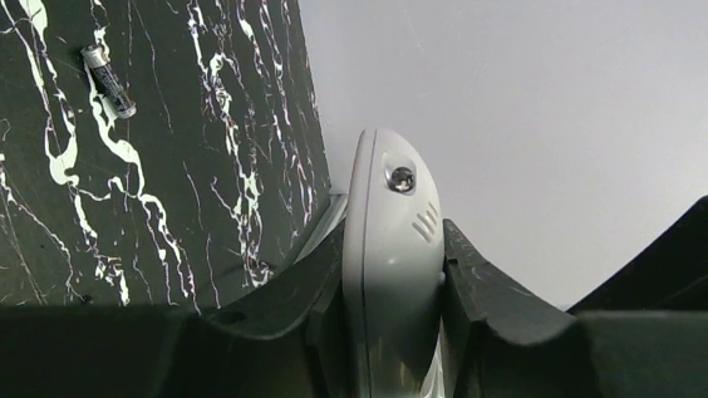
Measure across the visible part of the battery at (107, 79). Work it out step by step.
Actual size ≈ 4.3 cm
Edge pixels: (89, 47), (130, 117)
Size in pixels = √((130 - 89)² + (117 - 47)²) = 81 px
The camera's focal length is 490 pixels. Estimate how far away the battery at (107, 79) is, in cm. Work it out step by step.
Distance from the camera = focal length · actual size / size in pixels = 490 · 4.3 / 81 = 26.0 cm
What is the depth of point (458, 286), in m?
0.093
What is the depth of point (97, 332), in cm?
3.3
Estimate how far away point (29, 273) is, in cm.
21.8
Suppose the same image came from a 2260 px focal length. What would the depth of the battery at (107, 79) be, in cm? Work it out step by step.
Distance from the camera = focal length · actual size / size in pixels = 2260 · 4.3 / 81 = 120.0 cm
